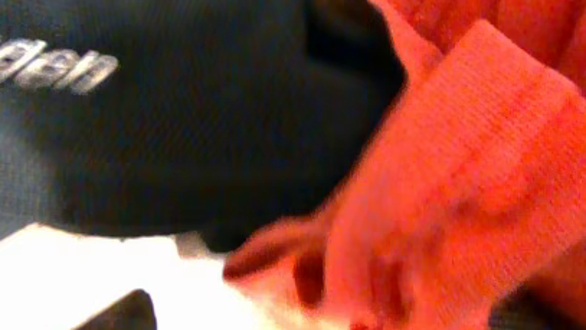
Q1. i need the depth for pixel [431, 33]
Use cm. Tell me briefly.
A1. Pixel [431, 33] appears at a camera distance of 8.2 centimetres.

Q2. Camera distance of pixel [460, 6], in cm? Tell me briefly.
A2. From the lens, pixel [460, 6] is about 8.1 centimetres away.

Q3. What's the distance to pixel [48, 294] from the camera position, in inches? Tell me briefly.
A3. From the lens, pixel [48, 294] is about 4.7 inches away.

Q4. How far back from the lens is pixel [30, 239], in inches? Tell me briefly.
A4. From the lens, pixel [30, 239] is about 4.5 inches away.

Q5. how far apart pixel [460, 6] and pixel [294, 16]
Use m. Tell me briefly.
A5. The direct distance between pixel [460, 6] and pixel [294, 16] works out to 0.030 metres.

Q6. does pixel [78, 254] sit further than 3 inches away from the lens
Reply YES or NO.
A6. YES.

